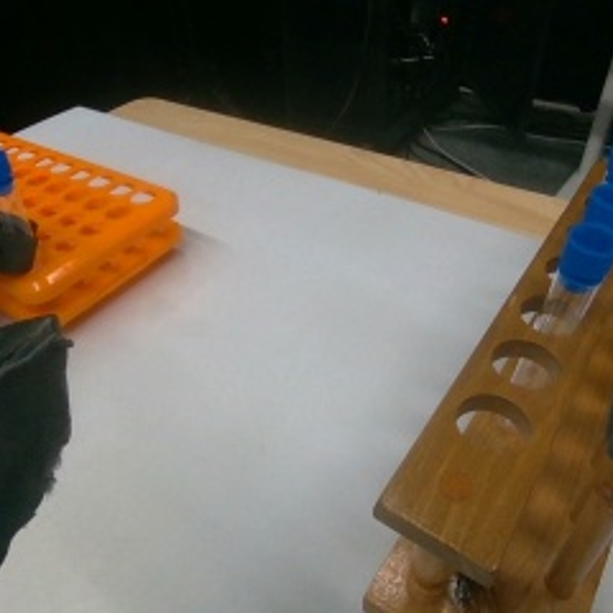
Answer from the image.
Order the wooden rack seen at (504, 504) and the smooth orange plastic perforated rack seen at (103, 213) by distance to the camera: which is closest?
the wooden rack
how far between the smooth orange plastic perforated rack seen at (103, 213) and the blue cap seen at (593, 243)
0.29 meters
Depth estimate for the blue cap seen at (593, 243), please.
0.18 meters
